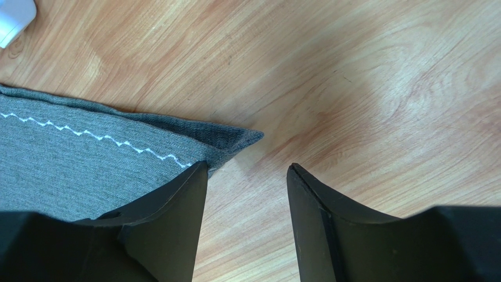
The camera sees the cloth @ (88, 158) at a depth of 217 millimetres.
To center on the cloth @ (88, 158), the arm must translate left.
